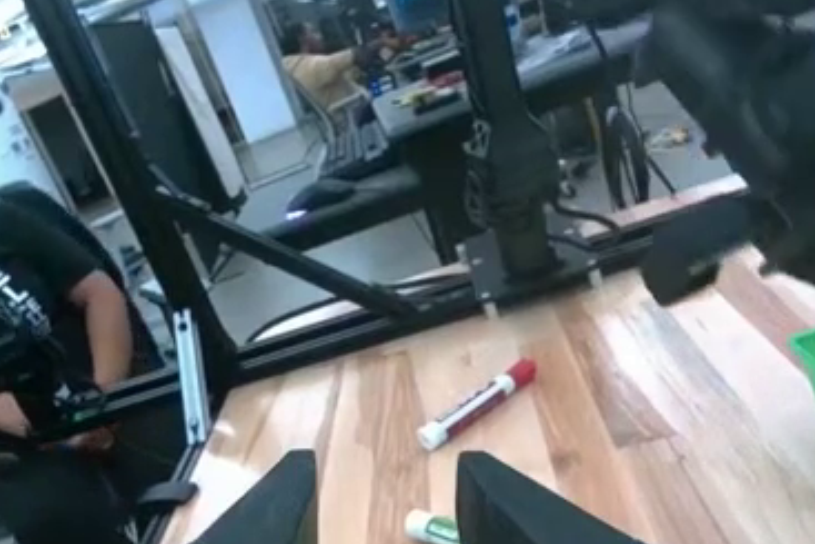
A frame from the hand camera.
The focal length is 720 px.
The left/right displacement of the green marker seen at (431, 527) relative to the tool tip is 62 mm to the right.
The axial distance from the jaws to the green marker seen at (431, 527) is 297 mm.
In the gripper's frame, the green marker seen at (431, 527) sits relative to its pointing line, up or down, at 212 mm down.
